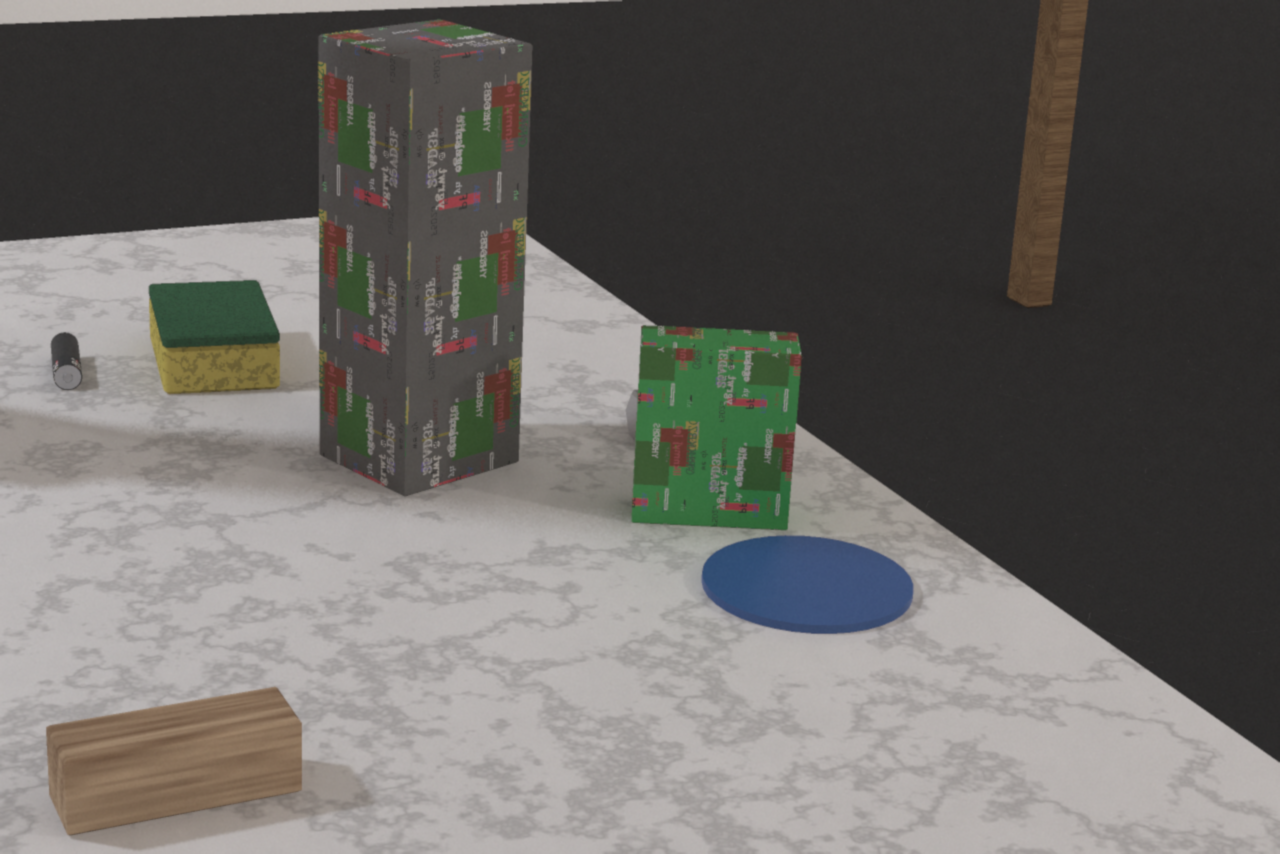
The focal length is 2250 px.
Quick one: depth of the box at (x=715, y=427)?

1.00m

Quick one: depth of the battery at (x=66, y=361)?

1.14m

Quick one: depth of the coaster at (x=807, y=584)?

0.95m

